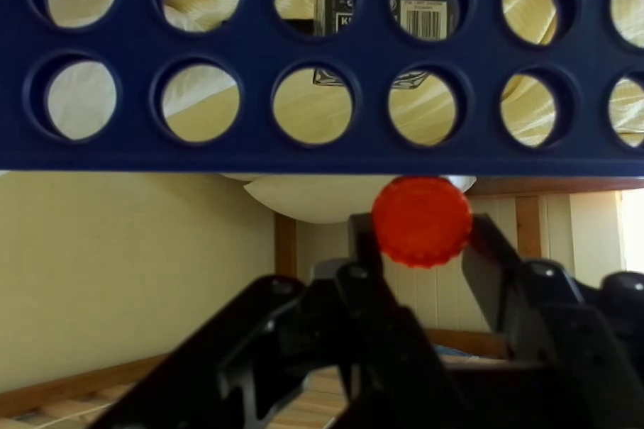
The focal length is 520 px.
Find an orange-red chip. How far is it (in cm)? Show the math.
Pixel: (420, 211)
Edge pixels: (373, 222), (471, 222)
Span in pixels = 471 - 373 = 98 px
Actual span ≈ 3.0 cm
Depth = focal length × actual span / span in pixels = 520 × 3.0 / 98 = 15.9 cm
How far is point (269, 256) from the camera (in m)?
2.203
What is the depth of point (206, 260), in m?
1.890
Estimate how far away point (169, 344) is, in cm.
169.8
